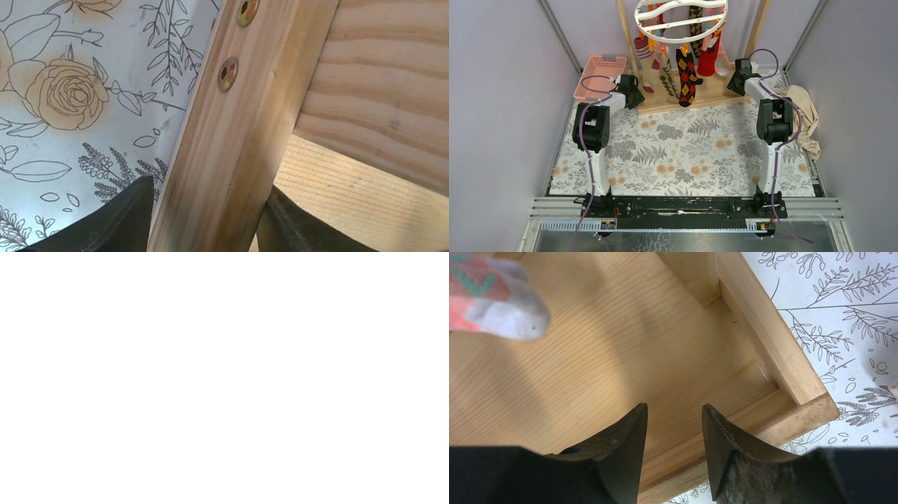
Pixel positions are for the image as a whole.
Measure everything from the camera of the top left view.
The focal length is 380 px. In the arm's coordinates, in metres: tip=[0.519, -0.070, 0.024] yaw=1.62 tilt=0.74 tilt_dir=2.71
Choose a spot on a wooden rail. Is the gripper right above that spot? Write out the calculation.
Wooden rail: pixel (229, 115)
Spot straight below the gripper: (203, 183)
Offset right in the picture ≈ 0.000 m
Offset up in the picture ≈ 0.031 m
Picture right, in the arm's axes = (cos(yaw), sin(yaw)) = (cos(1.62), sin(1.62)) = (-0.049, 0.999)
Picture up, in the arm's axes = (-sin(yaw), cos(yaw)) = (-0.999, -0.049)
Move = offset right × picture right + offset up × picture up = 0.000 × (-0.049, 0.999) + 0.031 × (-0.999, -0.049) = (-0.031, -0.002) m
Target = tip + move = (0.519, -0.070) + (-0.031, -0.002) = (0.488, -0.072) m
Length of the move = √((-0.031)² + (-0.002)²) = 0.031 m
Lined up (within 0.02 m)? 0.031 ≥ 0.02, so no
